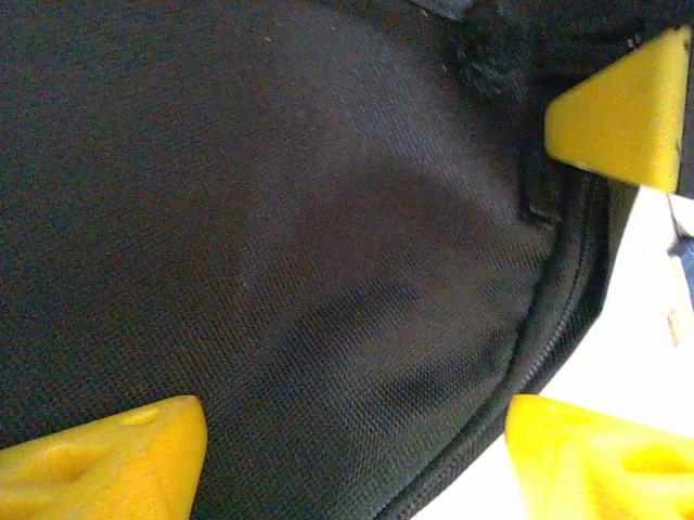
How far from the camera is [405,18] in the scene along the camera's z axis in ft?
0.428

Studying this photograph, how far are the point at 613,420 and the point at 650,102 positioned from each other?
70 millimetres

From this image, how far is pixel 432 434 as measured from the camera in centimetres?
10.9

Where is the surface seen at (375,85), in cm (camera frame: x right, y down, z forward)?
(0.8, -5.2, 12.6)

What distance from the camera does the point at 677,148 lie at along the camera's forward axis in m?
0.093

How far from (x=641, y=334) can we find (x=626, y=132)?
169 mm

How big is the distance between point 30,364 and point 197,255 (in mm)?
41

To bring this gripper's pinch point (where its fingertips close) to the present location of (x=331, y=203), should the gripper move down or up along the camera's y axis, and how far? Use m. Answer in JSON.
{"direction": "up", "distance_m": 0.050}

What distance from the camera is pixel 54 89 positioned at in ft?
0.306

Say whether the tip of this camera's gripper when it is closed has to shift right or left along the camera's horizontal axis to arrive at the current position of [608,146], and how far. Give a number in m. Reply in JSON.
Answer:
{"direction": "right", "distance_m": 0.064}

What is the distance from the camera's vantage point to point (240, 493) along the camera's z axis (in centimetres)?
9.7

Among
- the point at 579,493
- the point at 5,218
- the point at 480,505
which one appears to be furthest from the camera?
the point at 480,505

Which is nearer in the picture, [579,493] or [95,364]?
[579,493]

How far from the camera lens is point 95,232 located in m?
0.096

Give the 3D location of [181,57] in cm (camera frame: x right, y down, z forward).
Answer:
(-4.1, -5.0, 10.6)

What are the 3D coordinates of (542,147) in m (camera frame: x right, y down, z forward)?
(0.063, -0.036, 0.137)

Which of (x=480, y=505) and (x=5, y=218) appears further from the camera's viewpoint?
(x=480, y=505)

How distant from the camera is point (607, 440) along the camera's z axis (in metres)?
0.070

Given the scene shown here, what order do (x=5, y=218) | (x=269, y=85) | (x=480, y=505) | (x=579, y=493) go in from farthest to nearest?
1. (x=480, y=505)
2. (x=269, y=85)
3. (x=5, y=218)
4. (x=579, y=493)

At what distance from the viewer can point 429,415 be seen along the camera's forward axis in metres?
0.110

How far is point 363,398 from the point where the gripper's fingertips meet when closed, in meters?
0.013

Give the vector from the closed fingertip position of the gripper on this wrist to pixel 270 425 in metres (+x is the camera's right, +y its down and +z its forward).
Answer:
(-0.020, 0.004, 0.007)

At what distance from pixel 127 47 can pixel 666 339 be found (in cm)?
28.7

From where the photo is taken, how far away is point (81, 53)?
0.095 metres

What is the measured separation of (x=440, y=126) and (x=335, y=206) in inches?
1.72

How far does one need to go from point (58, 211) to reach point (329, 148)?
2.65 inches
